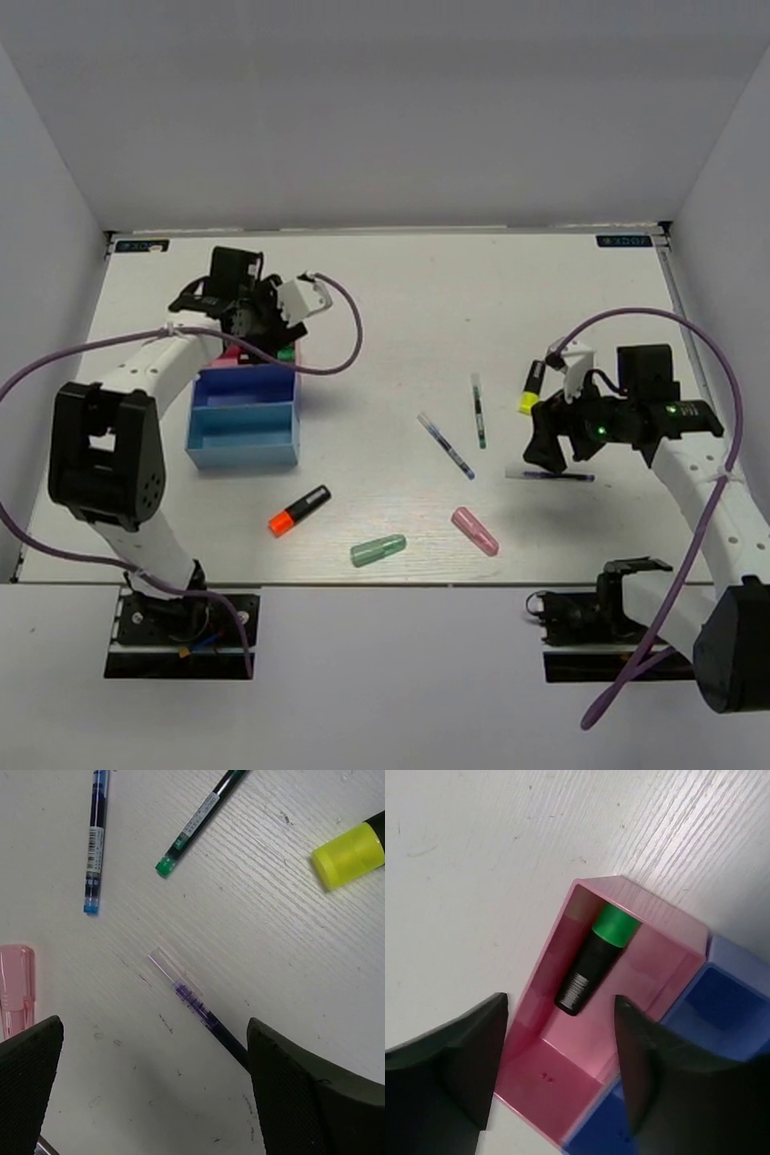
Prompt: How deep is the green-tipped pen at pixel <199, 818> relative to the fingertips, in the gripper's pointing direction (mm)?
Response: approx. 141 mm

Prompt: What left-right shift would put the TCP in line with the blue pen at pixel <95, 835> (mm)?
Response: left: 44 mm

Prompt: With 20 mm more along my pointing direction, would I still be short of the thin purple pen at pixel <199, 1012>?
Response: yes

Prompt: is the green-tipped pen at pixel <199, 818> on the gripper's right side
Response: yes

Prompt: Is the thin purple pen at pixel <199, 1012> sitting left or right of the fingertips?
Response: right

